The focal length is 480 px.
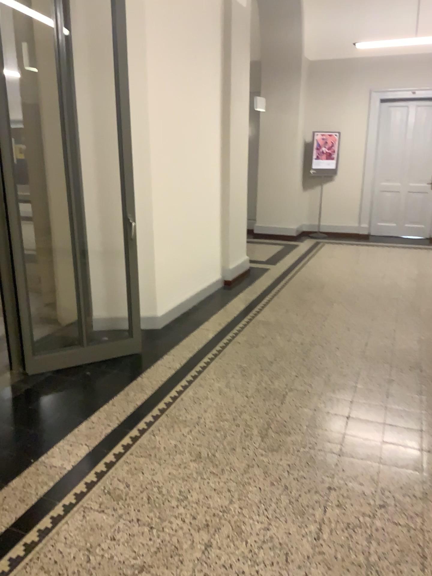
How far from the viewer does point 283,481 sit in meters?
2.26

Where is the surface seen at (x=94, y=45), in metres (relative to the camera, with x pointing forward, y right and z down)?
(3.57, -0.89, -1.76)

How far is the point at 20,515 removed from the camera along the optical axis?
2027mm

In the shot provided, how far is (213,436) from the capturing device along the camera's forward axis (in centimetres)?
261

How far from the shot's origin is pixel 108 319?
410 centimetres

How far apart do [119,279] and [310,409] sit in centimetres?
198

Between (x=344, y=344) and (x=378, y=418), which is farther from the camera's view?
(x=344, y=344)

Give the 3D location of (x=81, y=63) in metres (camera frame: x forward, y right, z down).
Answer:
(3.63, -1.01, -1.65)

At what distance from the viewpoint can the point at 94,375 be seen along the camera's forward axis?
130 inches

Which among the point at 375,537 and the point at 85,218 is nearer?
the point at 375,537

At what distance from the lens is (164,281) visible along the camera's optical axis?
4.33 meters

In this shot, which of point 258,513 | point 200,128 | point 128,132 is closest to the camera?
point 258,513

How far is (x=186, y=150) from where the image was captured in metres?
4.49

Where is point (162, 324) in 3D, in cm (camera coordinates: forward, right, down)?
(431, -48, 38)

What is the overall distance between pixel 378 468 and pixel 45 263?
2.73m

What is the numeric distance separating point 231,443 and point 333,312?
2.33 m

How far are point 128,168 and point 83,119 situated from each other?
0.76 m

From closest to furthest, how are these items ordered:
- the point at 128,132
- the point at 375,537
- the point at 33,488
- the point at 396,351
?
the point at 375,537 < the point at 33,488 < the point at 128,132 < the point at 396,351

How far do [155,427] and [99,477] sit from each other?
18.8 inches

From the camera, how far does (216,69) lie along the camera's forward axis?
16.1 ft

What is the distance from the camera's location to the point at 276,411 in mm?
2859

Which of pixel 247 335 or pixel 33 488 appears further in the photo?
pixel 247 335

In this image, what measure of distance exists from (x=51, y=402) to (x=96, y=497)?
0.95 metres
